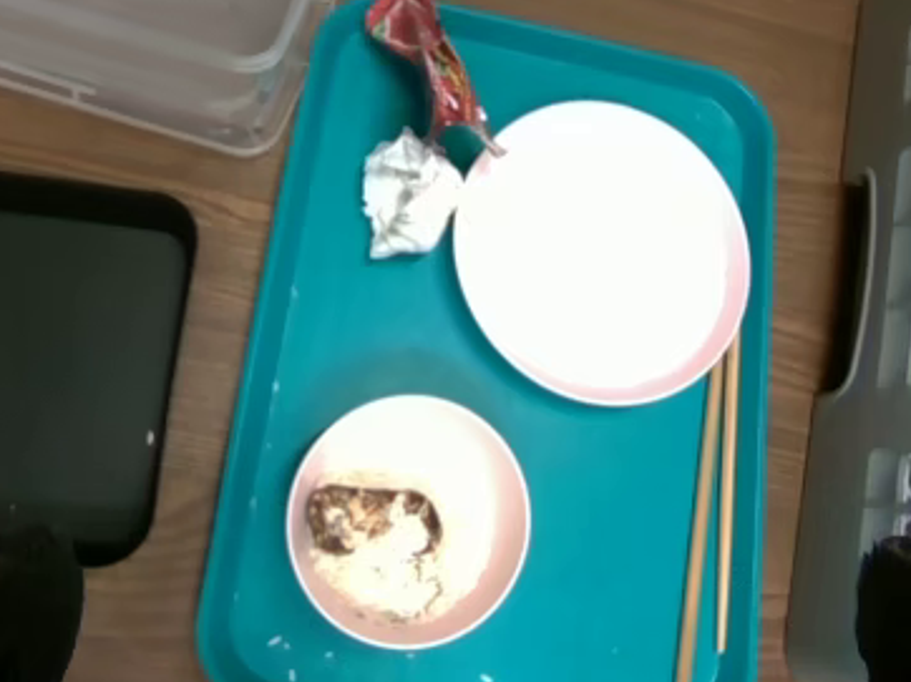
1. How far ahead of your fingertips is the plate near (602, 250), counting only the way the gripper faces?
390mm
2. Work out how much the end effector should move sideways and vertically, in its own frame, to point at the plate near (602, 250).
right by 79mm / down by 134mm
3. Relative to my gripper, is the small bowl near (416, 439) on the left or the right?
left
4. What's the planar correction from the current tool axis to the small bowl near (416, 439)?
left by 31mm / down by 200mm
